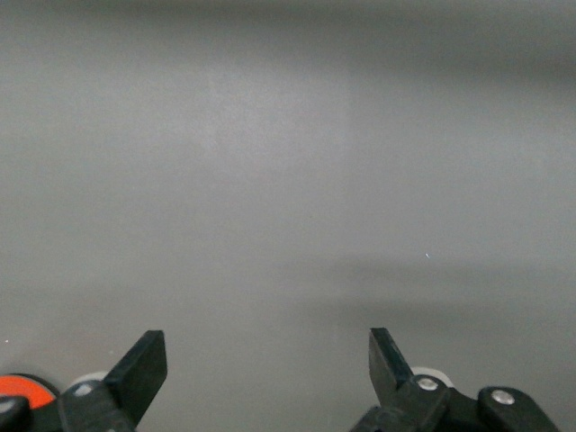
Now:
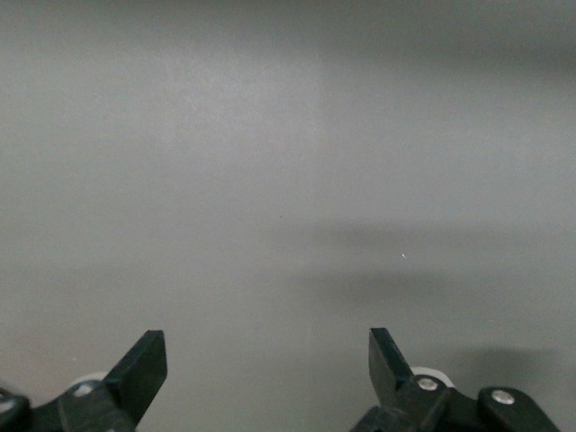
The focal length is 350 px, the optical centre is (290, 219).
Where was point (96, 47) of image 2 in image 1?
[149, 63]
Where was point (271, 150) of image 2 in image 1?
[302, 155]
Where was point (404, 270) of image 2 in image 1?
[428, 269]
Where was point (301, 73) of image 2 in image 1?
[331, 85]
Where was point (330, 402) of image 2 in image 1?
[356, 401]
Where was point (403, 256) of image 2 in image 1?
[427, 255]
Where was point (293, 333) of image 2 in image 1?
[321, 330]
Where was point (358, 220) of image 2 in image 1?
[384, 221]
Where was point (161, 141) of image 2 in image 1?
[202, 146]
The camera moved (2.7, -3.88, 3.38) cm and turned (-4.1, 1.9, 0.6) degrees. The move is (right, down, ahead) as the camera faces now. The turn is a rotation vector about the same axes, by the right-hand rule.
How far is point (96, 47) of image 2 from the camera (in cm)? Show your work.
Match in image 1: (149, 63)
Lens distortion: small
With the camera's turn undone = (149, 63) rotated by (4.1, -1.9, -0.6) degrees = (128, 31)
Parallax in x = 128 − 96 = 32 px
Pixels from centre = 128 − 290 = -162 px
Depth = (focal length × move right − pixels from centre × move ahead) / parallax = (350 × 2.7 − (-162) × 3.38) / 32 = (945 − (-547.56)) / 32 = 1492.56 / 32 = 46.6 cm
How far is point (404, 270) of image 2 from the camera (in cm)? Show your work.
Match in image 1: (428, 269)
Lens distortion: small
With the camera's turn undone = (428, 269) rotated by (4.1, -1.9, -0.6) degrees = (414, 242)
Parallax in y = 242 − 270 = -28 px
Pixels from centre = 242 − 219 = 23 px
Depth = (focal length × move down − pixels from centre × move ahead) / parallax = (350 × (-3.88) − 23 × 3.38) / (-28) = (-1358 − 77.74) / (-28) = -1435.74 / (-28) = 51.3 cm
